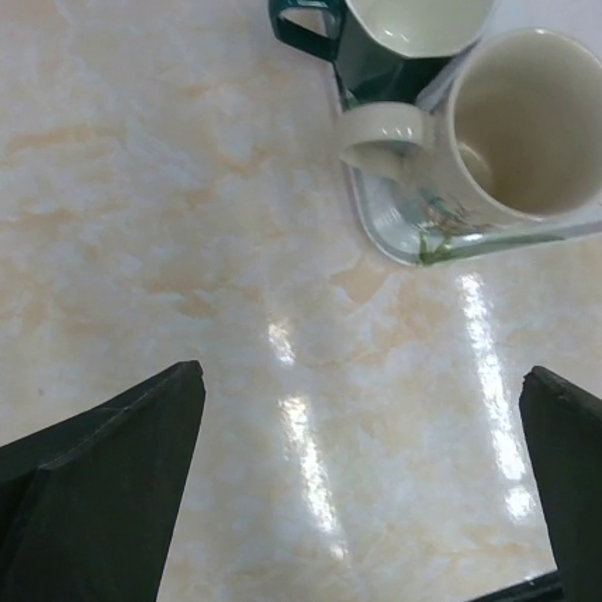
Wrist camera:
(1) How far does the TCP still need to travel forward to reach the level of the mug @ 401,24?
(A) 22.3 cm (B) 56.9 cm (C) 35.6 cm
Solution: A
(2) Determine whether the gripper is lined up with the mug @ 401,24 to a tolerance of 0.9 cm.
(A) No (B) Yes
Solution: A
